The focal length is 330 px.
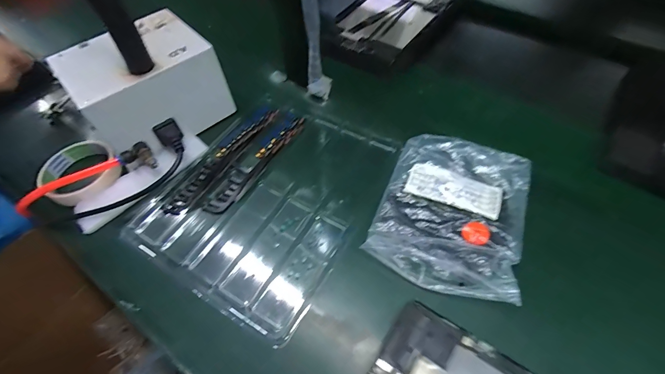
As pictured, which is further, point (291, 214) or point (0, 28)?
point (0, 28)

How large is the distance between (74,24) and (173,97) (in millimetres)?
608

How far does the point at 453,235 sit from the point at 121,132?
0.382m

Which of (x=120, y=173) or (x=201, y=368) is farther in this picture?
(x=120, y=173)

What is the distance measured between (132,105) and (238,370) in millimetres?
296

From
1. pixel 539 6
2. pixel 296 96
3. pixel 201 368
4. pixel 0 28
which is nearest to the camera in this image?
pixel 201 368

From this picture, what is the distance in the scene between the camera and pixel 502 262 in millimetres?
312

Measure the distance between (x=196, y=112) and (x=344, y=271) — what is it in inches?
10.98

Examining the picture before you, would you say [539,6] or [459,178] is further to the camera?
[539,6]

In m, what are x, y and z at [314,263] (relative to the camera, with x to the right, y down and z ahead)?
(-0.018, 0.079, 0.341)

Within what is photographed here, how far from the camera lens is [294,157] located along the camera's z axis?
41.0 centimetres

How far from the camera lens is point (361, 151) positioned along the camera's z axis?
415mm

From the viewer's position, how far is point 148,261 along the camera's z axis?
0.337 metres

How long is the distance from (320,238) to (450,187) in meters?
0.150

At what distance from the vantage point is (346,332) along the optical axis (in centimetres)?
30.3

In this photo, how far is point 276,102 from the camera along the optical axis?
47.2 cm

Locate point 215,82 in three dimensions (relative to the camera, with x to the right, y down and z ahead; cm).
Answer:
(-14.8, -13.2, 41.7)

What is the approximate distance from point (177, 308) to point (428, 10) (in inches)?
22.17

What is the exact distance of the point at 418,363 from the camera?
244 millimetres

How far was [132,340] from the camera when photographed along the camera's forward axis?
2.514ft

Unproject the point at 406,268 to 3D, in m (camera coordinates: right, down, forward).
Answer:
(0.074, 0.081, 0.331)

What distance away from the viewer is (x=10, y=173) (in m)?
0.506

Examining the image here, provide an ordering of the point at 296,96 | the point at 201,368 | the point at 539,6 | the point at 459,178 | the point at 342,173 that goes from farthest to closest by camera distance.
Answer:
the point at 539,6, the point at 296,96, the point at 342,173, the point at 459,178, the point at 201,368
